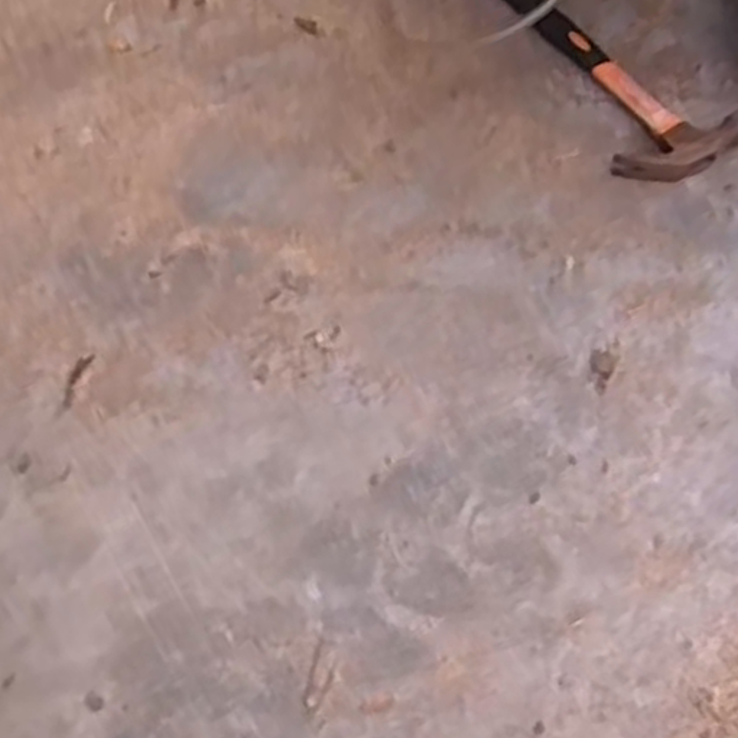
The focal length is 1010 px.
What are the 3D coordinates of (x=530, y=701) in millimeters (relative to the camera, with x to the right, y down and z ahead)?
(121, 244, 740)

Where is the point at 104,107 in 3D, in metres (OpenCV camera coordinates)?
(-0.262, -0.265, 1.051)

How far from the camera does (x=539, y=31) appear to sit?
990mm

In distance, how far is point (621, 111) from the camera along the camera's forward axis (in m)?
0.937

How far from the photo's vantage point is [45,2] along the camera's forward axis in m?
1.133

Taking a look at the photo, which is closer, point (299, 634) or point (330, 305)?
point (299, 634)

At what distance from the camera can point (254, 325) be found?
0.916m

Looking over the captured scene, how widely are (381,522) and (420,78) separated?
0.450 metres

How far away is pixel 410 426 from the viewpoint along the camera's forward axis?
85.1 centimetres

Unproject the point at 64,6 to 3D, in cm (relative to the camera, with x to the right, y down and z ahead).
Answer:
(-32.2, -39.1, 112.4)

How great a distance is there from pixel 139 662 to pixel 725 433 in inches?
19.42

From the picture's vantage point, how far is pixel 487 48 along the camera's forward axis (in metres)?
1.004

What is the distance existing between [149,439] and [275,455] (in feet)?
0.356

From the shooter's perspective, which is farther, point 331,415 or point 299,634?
point 331,415

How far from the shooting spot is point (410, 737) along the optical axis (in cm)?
74.1

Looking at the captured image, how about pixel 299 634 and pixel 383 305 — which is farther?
pixel 383 305

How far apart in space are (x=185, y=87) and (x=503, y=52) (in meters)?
0.323

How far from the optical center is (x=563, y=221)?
908 mm

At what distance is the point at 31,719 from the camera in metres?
0.794

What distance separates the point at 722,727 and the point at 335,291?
1.576ft

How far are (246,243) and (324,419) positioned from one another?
19.4cm
